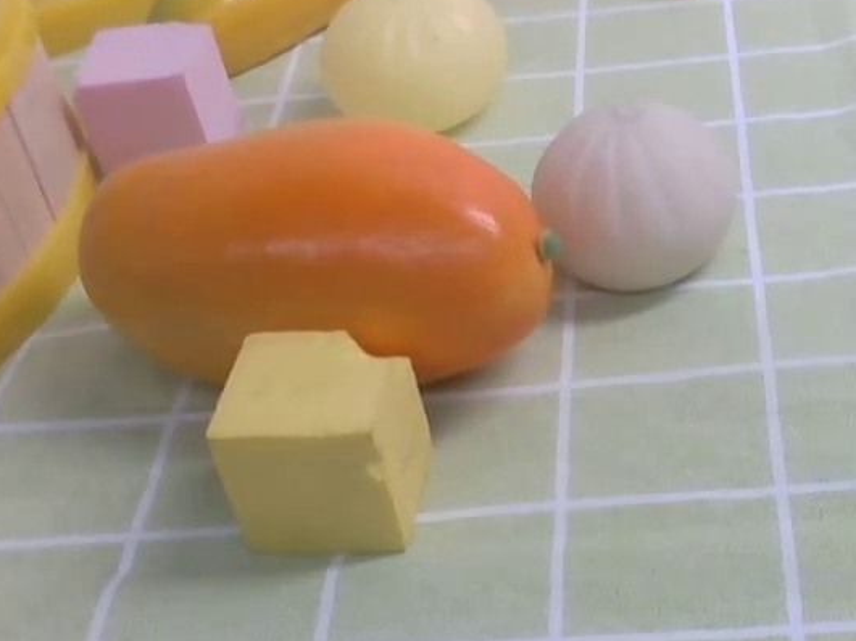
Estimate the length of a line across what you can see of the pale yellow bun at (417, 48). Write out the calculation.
True size ≈ 5.4 cm
Opposite edges: (324, 33), (507, 64)
Size in the image = sqrt((507 - 324)^2 + (64 - 33)^2) = 186 px
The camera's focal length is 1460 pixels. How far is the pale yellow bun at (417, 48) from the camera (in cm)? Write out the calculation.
Depth = focal length * true size / size in the image = 1460 * 5.4 / 186 = 42.4 cm
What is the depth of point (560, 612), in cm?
29.6
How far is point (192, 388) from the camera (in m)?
0.36
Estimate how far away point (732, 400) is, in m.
0.34
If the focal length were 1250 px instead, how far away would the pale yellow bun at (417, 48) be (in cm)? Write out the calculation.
Depth = focal length * true size / size in the image = 1250 * 5.4 / 186 = 36.3 cm
